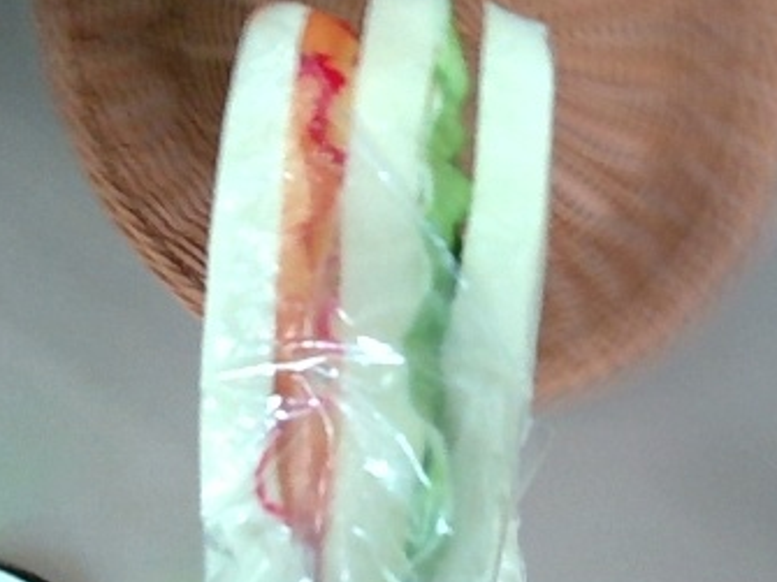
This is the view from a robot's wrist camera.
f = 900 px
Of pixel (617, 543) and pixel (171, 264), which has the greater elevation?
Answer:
pixel (171, 264)
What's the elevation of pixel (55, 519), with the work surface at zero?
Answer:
0.0 inches
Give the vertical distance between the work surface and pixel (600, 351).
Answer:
2.0 inches
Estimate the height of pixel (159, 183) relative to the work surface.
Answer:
1.5 inches
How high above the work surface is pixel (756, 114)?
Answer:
1.9 inches
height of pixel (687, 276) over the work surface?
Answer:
1.9 inches
